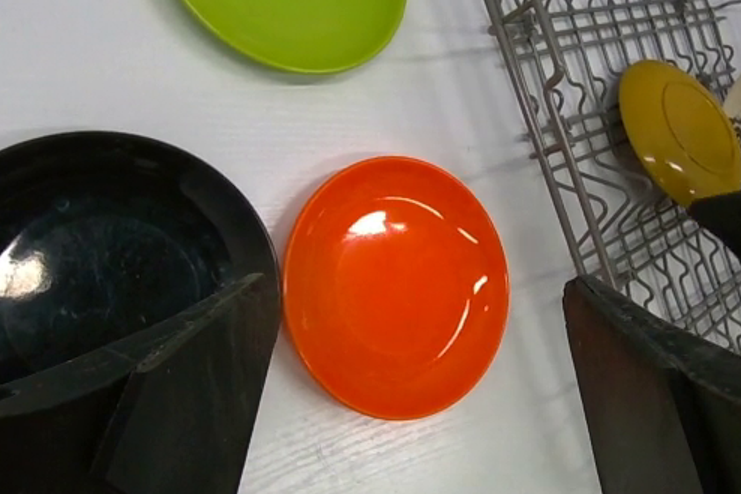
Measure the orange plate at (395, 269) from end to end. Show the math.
Physical size ≈ 14.7 cm
Endpoints: (396, 158), (396, 418)
Size in pixels = 418 - 158 = 260 px
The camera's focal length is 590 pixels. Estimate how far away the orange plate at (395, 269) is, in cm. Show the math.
Depth = focal length * physical size / size in pixels = 590 * 14.7 / 260 = 33.4 cm
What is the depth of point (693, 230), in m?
0.54
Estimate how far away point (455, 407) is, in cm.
36.4
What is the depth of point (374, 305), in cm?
33.7
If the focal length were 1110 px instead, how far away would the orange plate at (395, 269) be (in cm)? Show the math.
Depth = focal length * physical size / size in pixels = 1110 * 14.7 / 260 = 62.8 cm
